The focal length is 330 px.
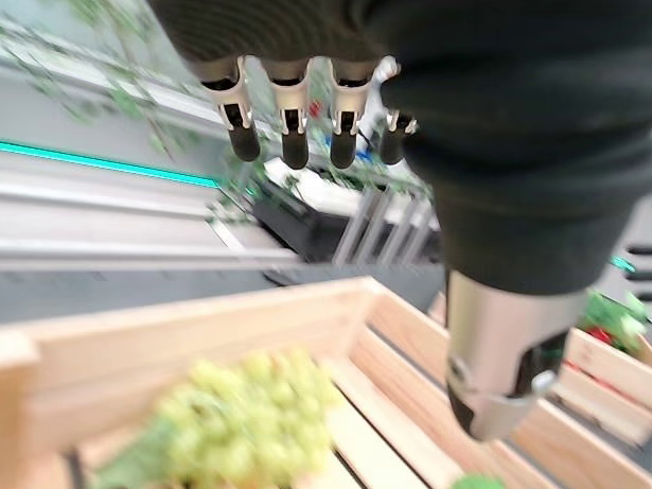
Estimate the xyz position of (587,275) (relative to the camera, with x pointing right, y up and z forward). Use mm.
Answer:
(52, -6, 65)

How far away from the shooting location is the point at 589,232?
6.0cm

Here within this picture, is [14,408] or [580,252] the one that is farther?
[14,408]

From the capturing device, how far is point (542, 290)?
0.066 metres

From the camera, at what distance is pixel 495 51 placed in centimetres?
5.0

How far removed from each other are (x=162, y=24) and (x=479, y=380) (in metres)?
0.117

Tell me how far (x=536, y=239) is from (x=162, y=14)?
0.300 ft

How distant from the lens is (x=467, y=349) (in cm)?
8.3

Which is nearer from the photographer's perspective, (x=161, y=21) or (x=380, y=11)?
(x=380, y=11)

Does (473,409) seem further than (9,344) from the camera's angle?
No

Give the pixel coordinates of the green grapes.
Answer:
[239,428]

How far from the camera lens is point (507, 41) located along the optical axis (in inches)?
1.90

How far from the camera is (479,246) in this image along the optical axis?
0.227ft

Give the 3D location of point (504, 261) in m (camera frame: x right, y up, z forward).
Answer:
(0.036, -0.004, 0.067)

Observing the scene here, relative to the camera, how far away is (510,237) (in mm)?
64

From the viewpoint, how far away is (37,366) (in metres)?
0.169

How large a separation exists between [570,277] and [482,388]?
40mm
